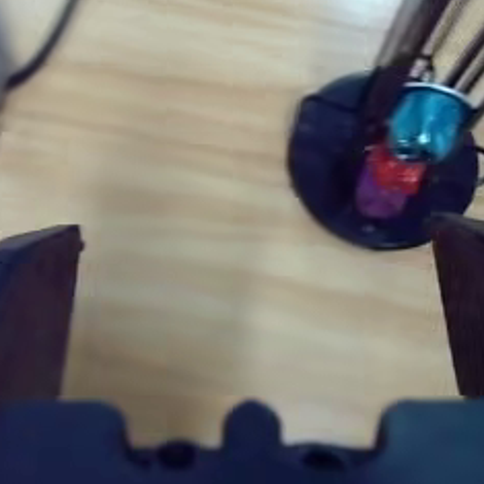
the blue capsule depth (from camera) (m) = 0.248
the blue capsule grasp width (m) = 0.028
